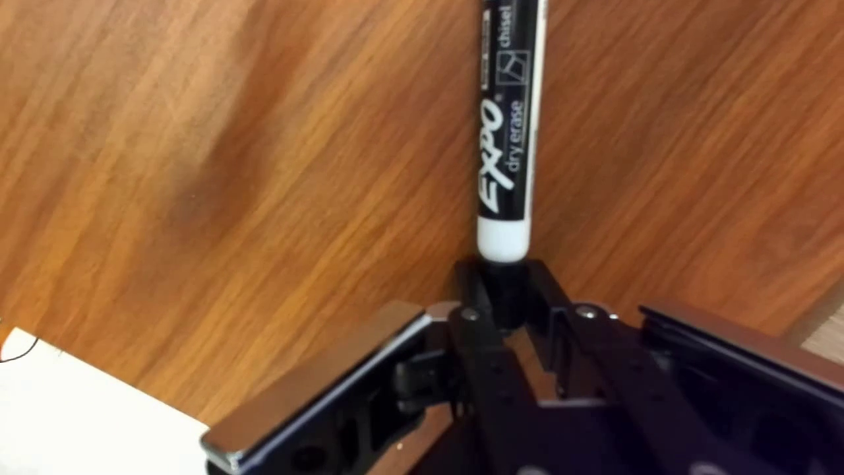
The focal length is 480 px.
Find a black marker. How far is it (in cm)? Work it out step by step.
Location: (507, 132)
Opposite edges: (479, 131), (537, 134)
Span in pixels = √((537 − 479)² + (134 − 131)²) = 58 px
True span ≈ 1.7 cm
Depth = focal length × true span ÷ span in pixels = 480 × 1.7 ÷ 58 = 14.1 cm
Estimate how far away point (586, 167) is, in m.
0.16
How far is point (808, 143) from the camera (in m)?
0.16
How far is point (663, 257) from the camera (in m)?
0.17
